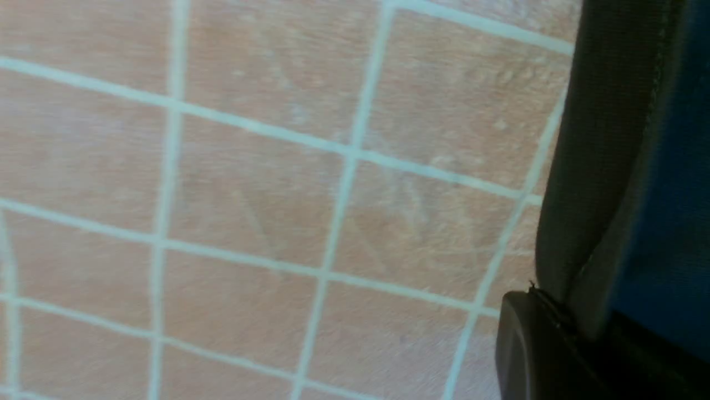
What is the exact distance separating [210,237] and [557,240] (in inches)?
3.76

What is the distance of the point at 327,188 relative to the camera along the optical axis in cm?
14.0

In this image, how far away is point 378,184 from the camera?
0.139 metres

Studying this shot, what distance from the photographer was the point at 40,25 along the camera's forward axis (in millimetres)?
124

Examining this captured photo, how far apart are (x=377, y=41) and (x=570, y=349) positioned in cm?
8.0

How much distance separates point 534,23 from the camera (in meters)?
0.119

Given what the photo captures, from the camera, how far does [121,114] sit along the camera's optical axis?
0.133 metres

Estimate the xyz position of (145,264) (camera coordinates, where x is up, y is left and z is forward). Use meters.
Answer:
(-0.018, 0.064, 0.153)

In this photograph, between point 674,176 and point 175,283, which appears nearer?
point 674,176

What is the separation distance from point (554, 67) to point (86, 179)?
0.421ft

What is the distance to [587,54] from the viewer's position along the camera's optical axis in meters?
0.114

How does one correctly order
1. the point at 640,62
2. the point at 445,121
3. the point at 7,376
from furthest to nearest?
the point at 7,376, the point at 445,121, the point at 640,62

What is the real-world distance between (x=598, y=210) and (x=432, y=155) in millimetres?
43

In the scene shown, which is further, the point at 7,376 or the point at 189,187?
the point at 7,376

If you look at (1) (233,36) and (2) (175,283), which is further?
(2) (175,283)

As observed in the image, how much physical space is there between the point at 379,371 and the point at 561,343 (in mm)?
83

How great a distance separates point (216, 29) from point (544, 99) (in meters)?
0.083

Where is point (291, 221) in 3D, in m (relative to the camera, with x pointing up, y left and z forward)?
(-0.004, 0.019, 0.145)

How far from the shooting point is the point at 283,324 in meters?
0.160

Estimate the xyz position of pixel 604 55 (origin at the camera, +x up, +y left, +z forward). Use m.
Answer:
(0.033, -0.054, 0.110)

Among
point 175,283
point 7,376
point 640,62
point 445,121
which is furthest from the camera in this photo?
point 7,376

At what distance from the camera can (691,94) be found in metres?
0.110

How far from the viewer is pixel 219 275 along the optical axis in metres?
0.153
